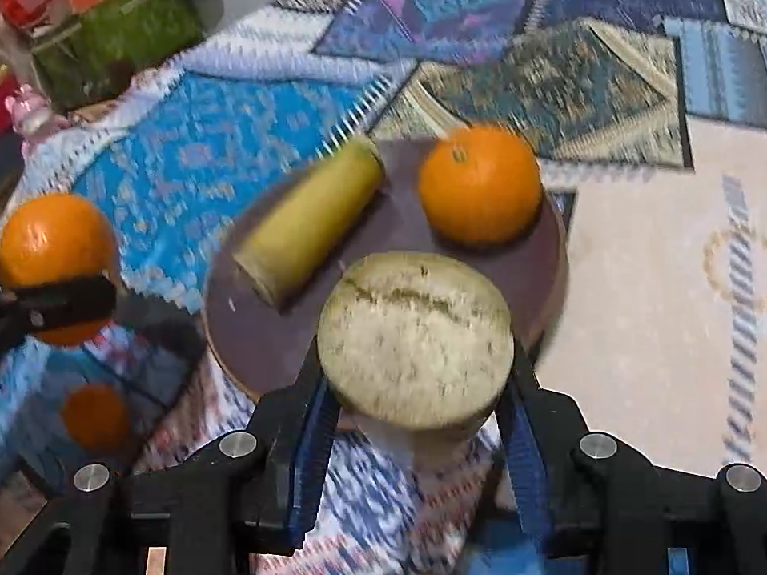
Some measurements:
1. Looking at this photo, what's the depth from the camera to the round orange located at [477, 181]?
Approx. 0.236 meters
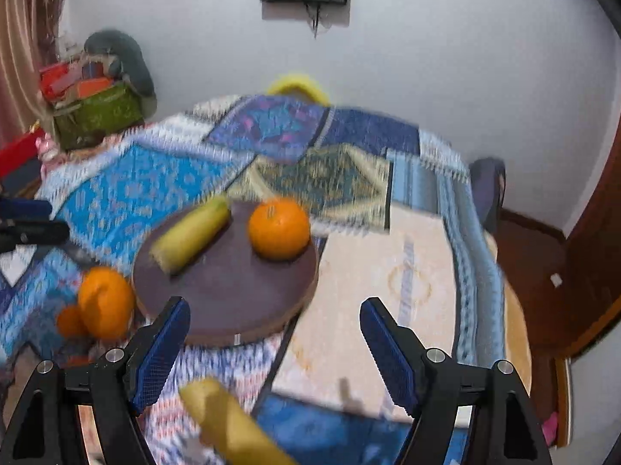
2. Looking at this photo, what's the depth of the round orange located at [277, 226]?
Approx. 0.255 meters
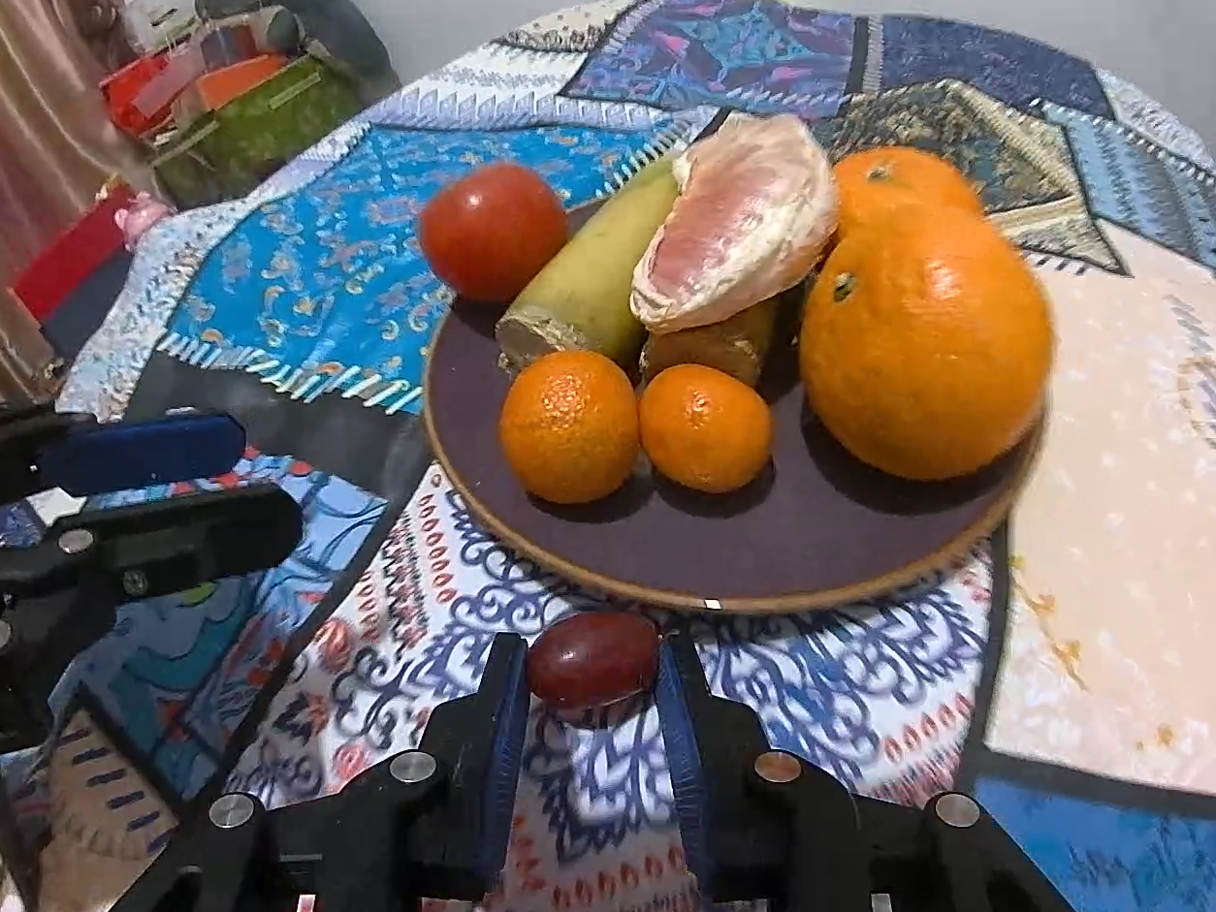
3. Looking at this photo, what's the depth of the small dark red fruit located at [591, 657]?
Approx. 0.109 meters
